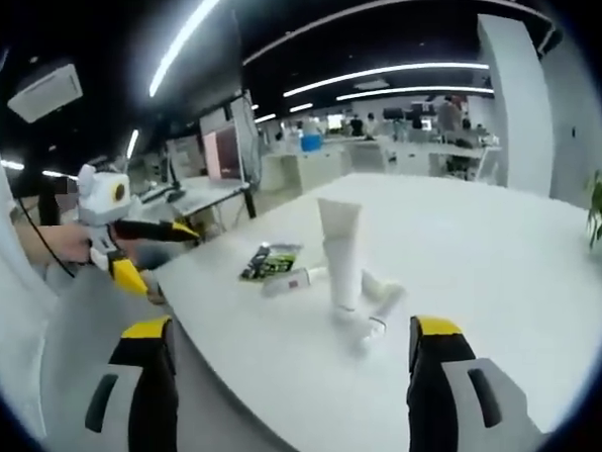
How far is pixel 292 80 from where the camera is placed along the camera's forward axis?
419.7cm

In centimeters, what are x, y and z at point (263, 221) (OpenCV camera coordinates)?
(-13.5, -1.4, 75.7)

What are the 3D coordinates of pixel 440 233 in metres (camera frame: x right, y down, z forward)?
(0.370, 0.018, 0.479)

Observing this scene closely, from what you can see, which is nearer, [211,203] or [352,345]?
[352,345]

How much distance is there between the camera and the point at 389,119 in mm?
4280

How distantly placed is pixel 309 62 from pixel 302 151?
7.386 ft

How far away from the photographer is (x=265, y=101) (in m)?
4.864

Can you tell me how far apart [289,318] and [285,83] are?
5330 millimetres

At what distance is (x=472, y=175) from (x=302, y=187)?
271.8 cm

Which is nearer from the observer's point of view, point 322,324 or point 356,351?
point 356,351

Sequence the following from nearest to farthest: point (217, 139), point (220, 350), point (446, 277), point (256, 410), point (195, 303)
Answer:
point (256, 410) < point (220, 350) < point (446, 277) < point (195, 303) < point (217, 139)

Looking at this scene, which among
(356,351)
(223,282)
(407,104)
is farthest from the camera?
(407,104)

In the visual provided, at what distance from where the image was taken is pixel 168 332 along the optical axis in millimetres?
86

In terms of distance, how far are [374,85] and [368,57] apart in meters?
0.908

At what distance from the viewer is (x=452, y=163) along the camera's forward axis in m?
2.623

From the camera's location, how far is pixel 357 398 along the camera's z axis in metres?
0.184

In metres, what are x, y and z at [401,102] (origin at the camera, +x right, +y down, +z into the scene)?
(2.346, -2.828, 3.951)

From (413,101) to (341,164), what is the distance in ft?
10.210

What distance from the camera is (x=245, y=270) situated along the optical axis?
0.481 metres

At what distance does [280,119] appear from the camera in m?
5.052

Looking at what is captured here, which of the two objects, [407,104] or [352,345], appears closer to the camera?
[352,345]

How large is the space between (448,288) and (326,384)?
26.6 cm

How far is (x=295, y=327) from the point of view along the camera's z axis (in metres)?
0.311
